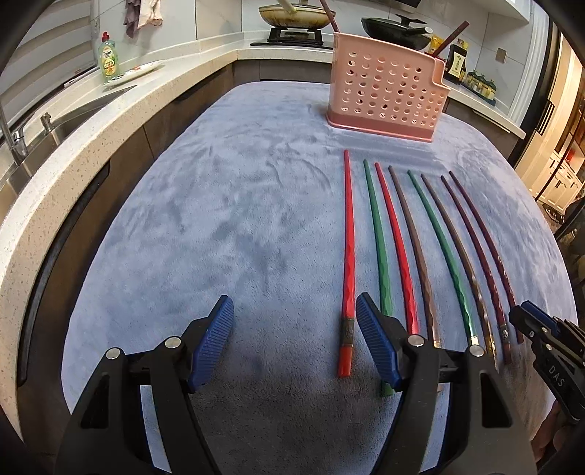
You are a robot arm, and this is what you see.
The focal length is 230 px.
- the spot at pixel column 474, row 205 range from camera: 0.217 m
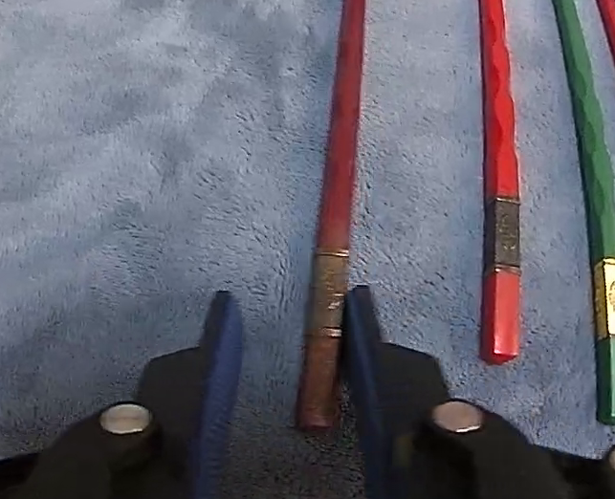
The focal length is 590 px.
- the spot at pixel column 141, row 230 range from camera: 0.134 m
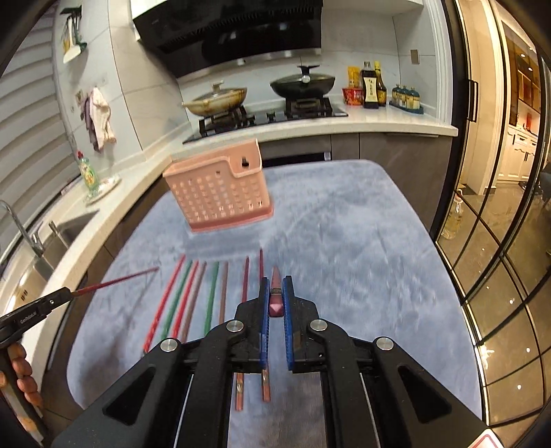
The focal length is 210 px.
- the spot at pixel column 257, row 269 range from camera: 0.330 m
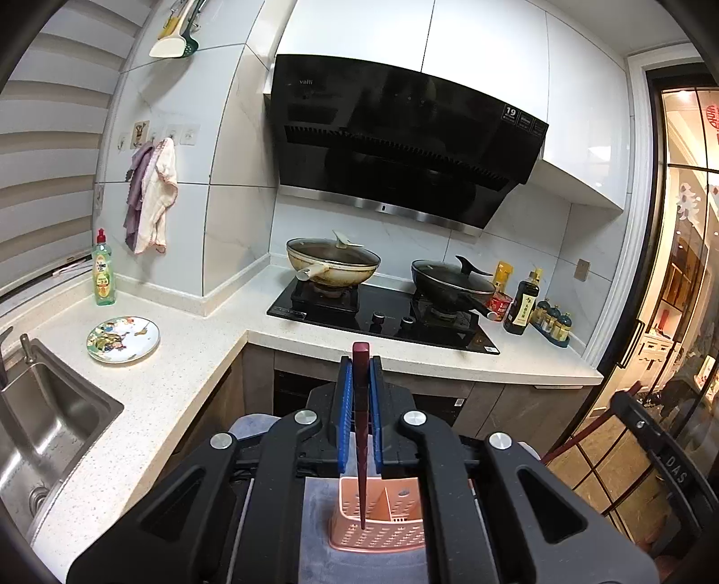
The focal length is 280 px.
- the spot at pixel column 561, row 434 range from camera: 0.879 m
